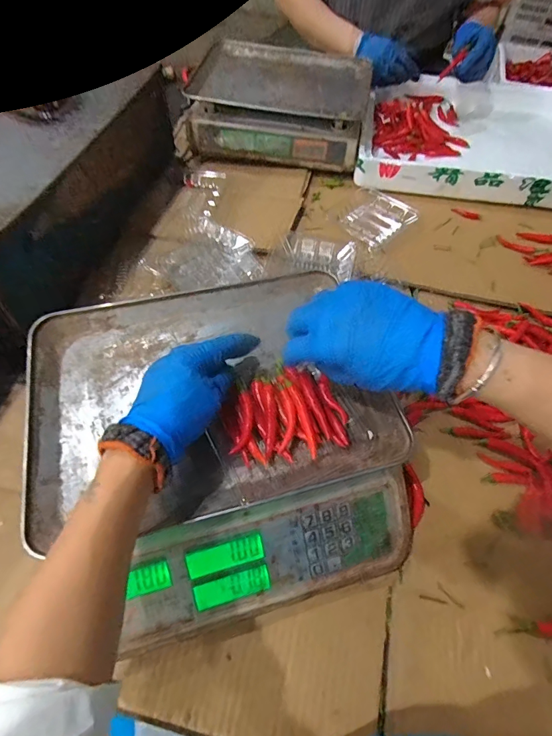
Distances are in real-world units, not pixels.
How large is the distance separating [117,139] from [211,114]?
0.744 feet

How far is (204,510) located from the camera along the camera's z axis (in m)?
0.33

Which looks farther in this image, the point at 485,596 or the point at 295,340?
the point at 485,596

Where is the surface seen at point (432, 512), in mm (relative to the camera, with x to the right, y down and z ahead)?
(177, 164, 455)

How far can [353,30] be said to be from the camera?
810 millimetres

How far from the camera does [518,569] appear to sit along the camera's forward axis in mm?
421

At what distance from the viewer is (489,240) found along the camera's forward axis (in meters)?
0.66

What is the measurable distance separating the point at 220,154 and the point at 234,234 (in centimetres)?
23.6

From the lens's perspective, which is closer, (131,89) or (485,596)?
(485,596)

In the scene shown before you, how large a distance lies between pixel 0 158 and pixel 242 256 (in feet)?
1.07

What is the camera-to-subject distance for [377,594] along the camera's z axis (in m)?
0.41

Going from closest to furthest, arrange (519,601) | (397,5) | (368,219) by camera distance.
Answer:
1. (519,601)
2. (368,219)
3. (397,5)

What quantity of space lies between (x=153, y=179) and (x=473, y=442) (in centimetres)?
64.4

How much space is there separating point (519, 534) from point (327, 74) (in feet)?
2.78

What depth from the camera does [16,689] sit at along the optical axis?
19.4 centimetres

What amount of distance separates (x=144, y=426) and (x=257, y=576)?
0.636 feet

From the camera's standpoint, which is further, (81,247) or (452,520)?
(81,247)

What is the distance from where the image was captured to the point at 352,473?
1.140 feet

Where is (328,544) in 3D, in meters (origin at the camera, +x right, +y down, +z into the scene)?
(0.049, 0.168, 0.381)

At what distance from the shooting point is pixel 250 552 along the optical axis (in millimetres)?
367

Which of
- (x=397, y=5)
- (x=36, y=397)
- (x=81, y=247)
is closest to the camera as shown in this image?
(x=36, y=397)

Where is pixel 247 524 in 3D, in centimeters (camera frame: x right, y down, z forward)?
(-2.5, 13.9, 35.7)

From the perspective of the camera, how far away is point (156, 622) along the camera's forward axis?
1.167ft
